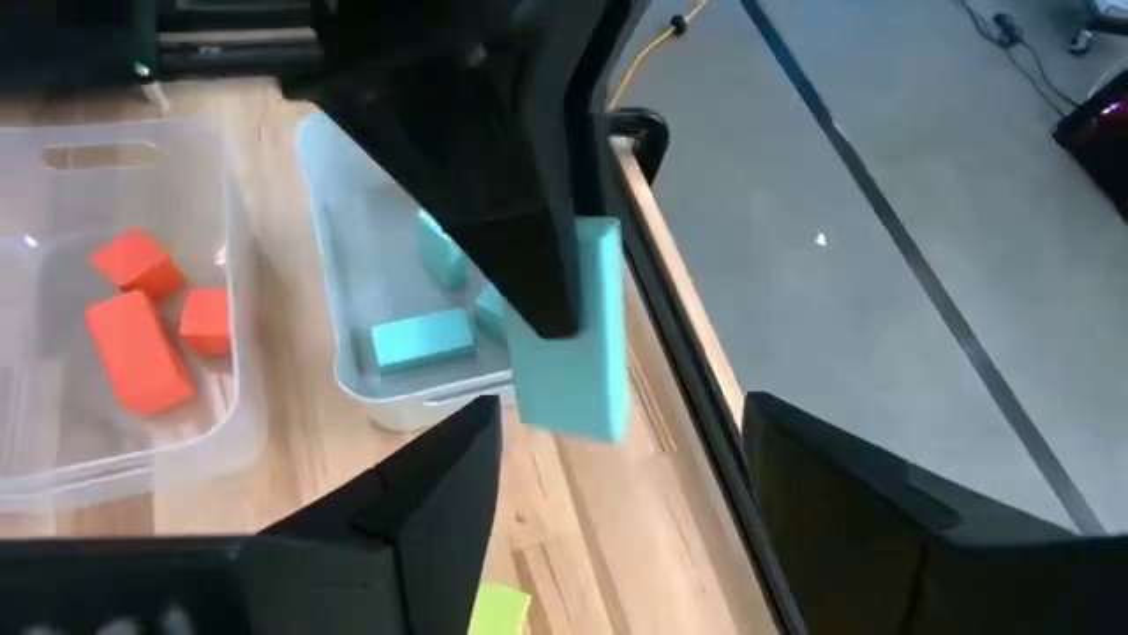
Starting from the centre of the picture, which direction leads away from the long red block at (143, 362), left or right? right
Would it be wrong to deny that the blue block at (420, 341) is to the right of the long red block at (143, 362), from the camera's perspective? yes
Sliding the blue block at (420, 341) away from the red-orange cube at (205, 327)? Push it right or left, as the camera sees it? right
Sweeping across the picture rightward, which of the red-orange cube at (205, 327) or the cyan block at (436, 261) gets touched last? the cyan block
